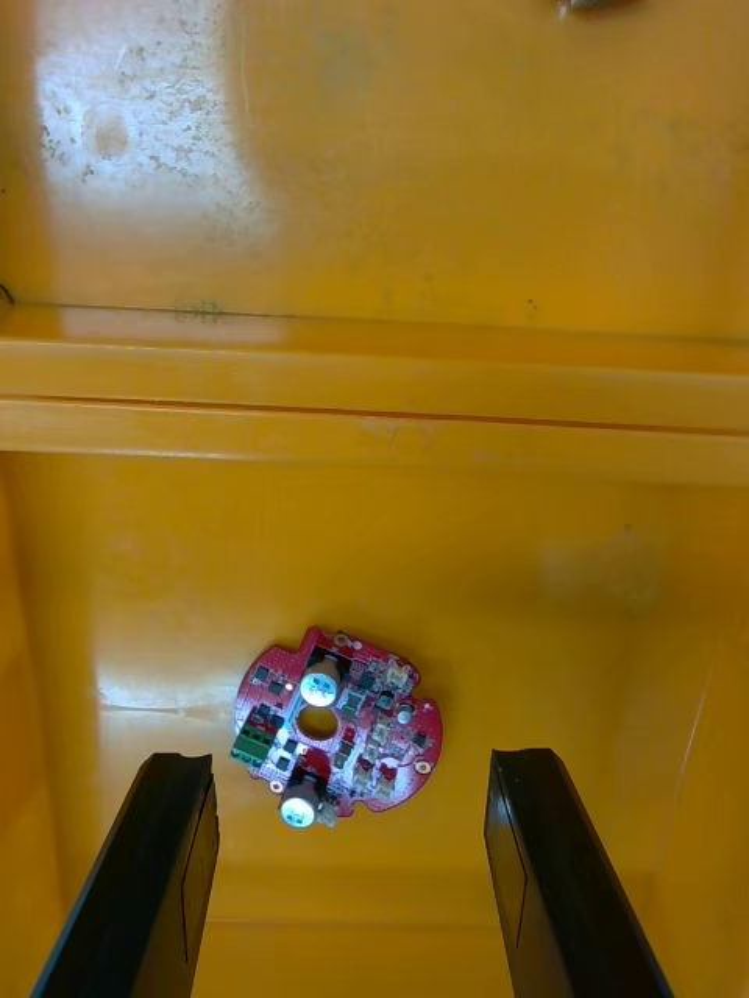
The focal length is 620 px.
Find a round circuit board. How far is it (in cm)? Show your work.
Pixel: (376, 735)
Edges: (271, 647), (398, 806)
Size in pixels = sqrt((398 - 271)^2 + (806 - 647)^2) = 203 px
Physical size ≈ 9.3 cm
Distance = focal length * physical size / size in pixels = 620 * 9.3 / 203 = 28.4 cm
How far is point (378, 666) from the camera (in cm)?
25.7
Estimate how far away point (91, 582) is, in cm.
25.6
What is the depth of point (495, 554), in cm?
25.3
